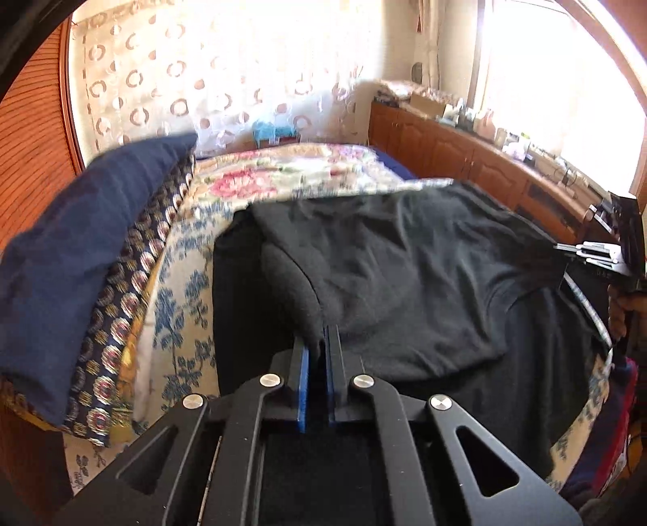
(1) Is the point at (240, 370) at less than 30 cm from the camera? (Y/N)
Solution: Y.
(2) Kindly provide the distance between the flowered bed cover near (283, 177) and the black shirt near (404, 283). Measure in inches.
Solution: 35.0 in
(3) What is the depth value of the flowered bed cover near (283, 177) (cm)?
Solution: The depth is 98.4 cm.
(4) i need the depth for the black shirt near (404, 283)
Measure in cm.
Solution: Maybe 22.3 cm.
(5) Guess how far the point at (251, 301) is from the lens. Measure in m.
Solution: Somewhere near 0.205 m.
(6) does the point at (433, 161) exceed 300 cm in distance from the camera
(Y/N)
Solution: N.
